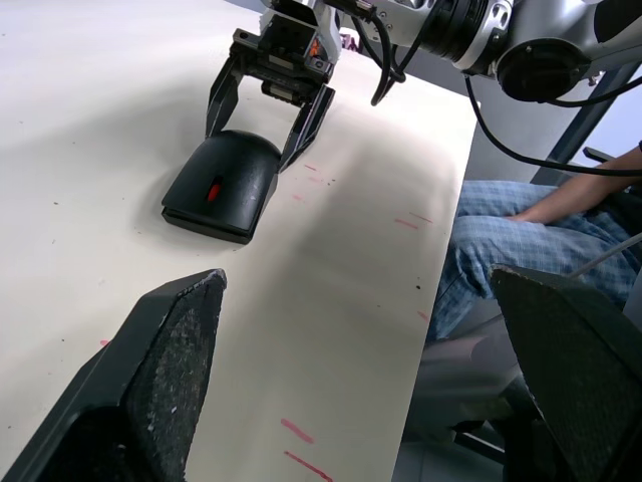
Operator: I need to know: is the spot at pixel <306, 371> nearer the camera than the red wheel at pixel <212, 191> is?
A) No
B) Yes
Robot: B) Yes
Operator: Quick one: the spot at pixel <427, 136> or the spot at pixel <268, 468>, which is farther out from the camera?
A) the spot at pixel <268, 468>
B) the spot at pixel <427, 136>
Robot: B) the spot at pixel <427, 136>
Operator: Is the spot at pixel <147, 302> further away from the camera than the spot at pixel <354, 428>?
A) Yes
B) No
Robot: B) No
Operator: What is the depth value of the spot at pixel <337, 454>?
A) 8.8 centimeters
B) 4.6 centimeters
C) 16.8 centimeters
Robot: C) 16.8 centimeters
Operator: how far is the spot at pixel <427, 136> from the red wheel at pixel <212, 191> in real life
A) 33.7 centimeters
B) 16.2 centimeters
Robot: A) 33.7 centimeters
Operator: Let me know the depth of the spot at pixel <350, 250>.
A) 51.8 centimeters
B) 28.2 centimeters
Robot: B) 28.2 centimeters
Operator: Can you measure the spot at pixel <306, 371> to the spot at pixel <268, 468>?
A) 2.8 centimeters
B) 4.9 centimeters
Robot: B) 4.9 centimeters
